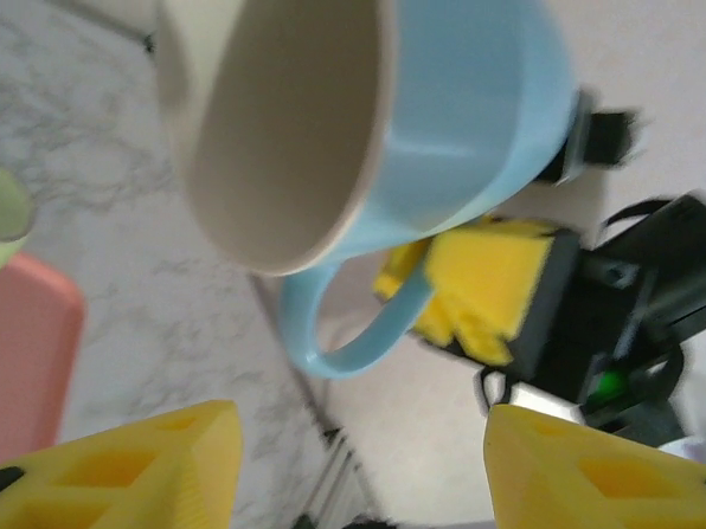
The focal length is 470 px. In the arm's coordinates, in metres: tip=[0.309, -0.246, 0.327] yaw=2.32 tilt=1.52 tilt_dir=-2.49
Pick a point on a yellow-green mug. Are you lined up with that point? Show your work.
Yellow-green mug: pixel (7, 201)
Spot straight below the gripper: left of the picture
Error right in the picture ≈ -0.069 m (as if seen from straight overhead; perspective puts the point's pixel right of the landing spot)
Error up in the picture ≈ 0.195 m
Picture right, in the arm's axes = (cos(yaw), sin(yaw)) = (cos(2.32), sin(2.32)) = (-0.681, 0.732)
Picture up, in the arm's axes = (-sin(yaw), cos(yaw)) = (-0.732, -0.681)
Move = error right × picture right + error up × picture up = -0.069 × (-0.681, 0.732) + 0.195 × (-0.732, -0.681) = (-0.096, -0.183) m
Goal = tip + move = (0.309, -0.246) + (-0.096, -0.183) = (0.213, -0.429) m
Length of the move = √((-0.096)² + (-0.183)²) = 0.207 m
Lined up (within 0.02 m)? 0.207 ≥ 0.02, so no
